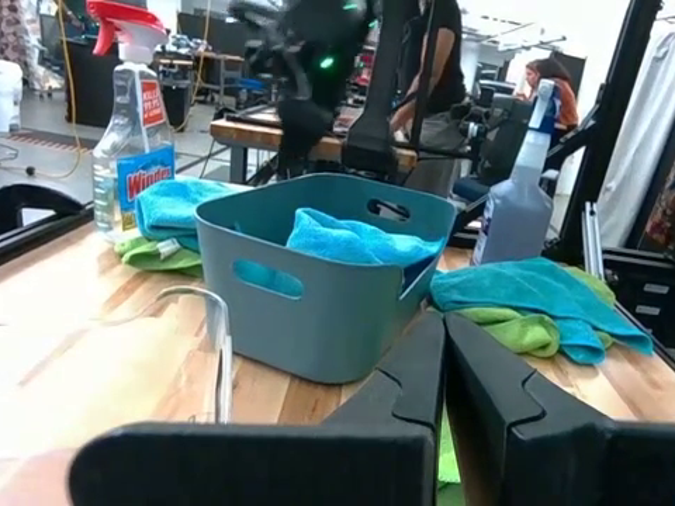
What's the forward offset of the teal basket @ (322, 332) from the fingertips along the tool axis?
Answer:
0.232 m
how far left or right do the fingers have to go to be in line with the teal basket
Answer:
Left 0.078 m
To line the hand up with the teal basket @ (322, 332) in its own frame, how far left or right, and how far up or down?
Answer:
Left 0.078 m; down 0.130 m
